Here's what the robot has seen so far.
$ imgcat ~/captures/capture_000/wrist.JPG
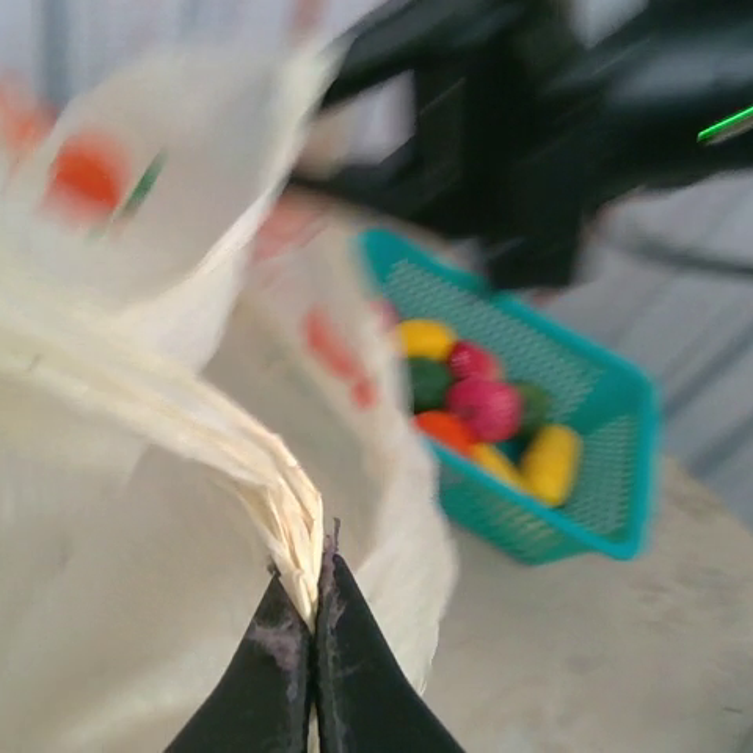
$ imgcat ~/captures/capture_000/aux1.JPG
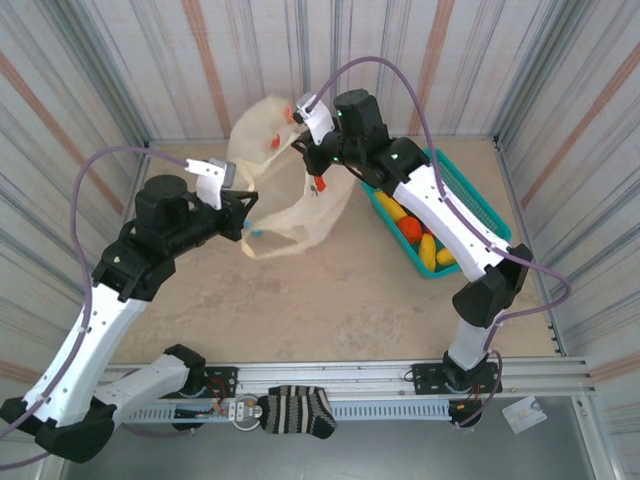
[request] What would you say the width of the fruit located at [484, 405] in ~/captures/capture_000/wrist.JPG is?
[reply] 73 millimetres
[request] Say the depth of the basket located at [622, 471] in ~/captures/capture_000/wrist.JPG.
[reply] 549 millimetres
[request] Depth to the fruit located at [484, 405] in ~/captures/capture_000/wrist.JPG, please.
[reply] 584 millimetres
